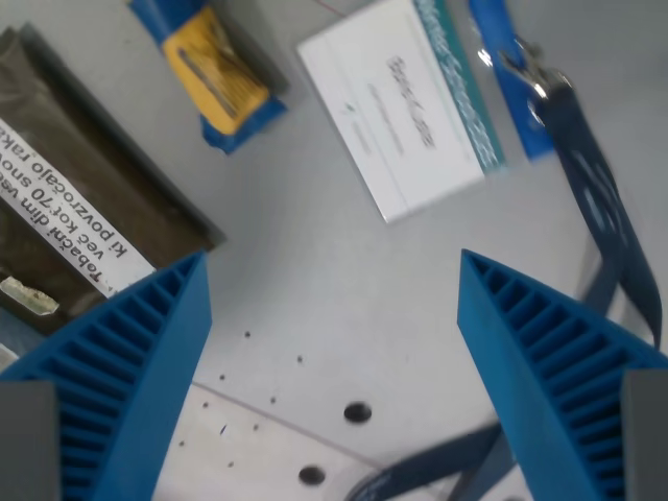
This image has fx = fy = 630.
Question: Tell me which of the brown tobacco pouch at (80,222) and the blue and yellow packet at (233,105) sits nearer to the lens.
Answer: blue and yellow packet

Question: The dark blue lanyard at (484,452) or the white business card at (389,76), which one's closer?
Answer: white business card

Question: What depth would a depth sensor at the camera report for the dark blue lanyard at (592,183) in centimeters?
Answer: 33.7

